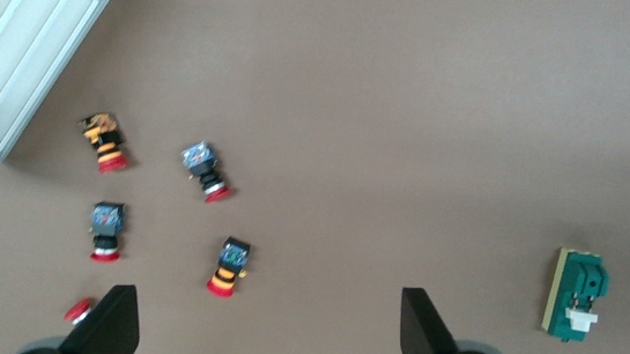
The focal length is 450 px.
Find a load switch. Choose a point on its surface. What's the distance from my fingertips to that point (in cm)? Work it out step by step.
Where the fingertips would meet: pixel (269, 313), depth: about 16.4 cm
Load switch: pixel (577, 293), depth: about 58.4 cm
Forward = object depth - fingertip depth = 58.4 - 16.4 = 42.0 cm
Right of the fingertips: about 37.9 cm
Down from the fingertips: about 13.4 cm
Distance = sqrt(forward^2 + right^2 + down^2) = sqrt(42.0^2 + 37.9^2 + 13.4^2) = 58.1 cm
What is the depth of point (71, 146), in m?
0.61
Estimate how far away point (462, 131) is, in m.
0.60
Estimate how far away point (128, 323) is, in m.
0.14
